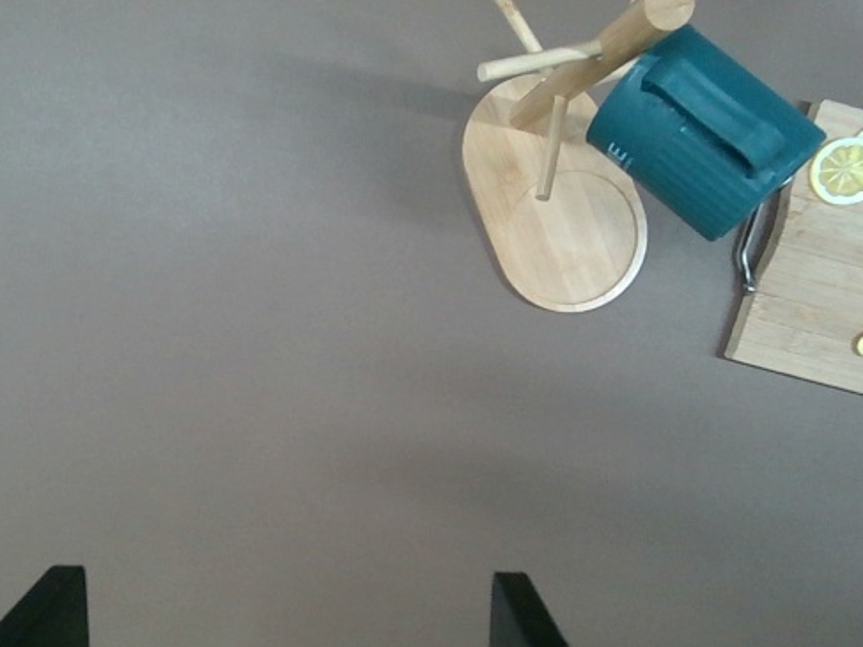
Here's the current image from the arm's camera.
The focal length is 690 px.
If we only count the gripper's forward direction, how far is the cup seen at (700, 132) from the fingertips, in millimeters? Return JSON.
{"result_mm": 209}

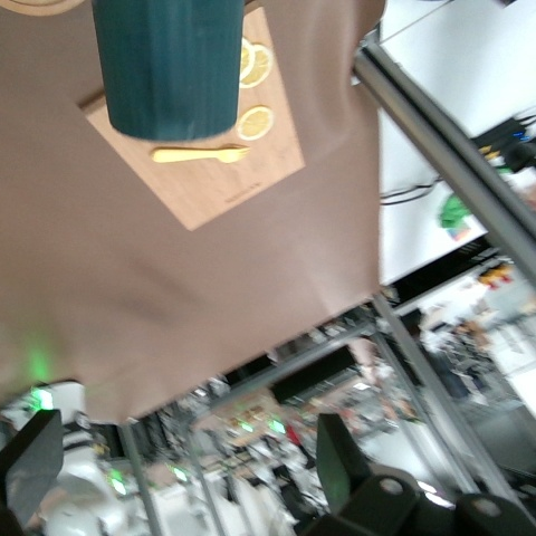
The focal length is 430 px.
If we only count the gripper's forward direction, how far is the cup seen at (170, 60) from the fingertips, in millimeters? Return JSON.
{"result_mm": 49}

